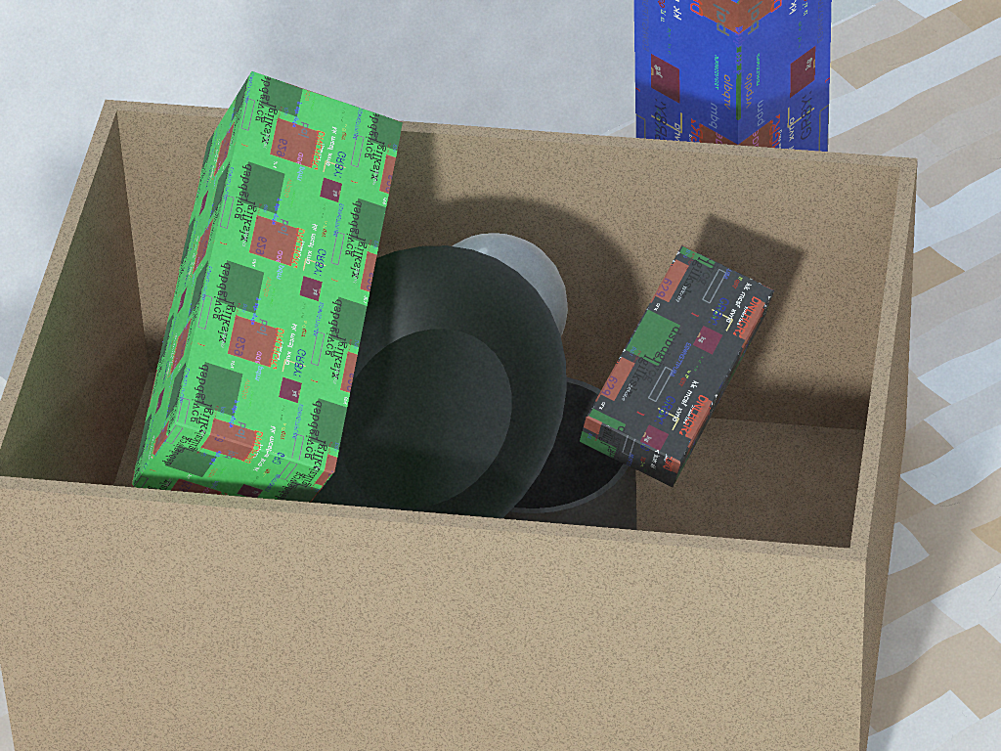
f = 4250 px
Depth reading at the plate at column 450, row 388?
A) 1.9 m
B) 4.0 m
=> A
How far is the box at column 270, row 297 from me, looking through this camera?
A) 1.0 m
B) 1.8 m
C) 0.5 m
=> B
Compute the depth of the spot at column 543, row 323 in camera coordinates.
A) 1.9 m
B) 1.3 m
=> A
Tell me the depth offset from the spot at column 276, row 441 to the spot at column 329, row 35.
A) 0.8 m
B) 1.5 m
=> A
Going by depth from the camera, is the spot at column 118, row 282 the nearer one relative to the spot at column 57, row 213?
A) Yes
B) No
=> A
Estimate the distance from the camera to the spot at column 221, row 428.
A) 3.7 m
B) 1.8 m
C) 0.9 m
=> B
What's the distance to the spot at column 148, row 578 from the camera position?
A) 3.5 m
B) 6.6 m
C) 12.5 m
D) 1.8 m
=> D
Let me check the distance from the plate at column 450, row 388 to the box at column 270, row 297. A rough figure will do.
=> 0.1 m
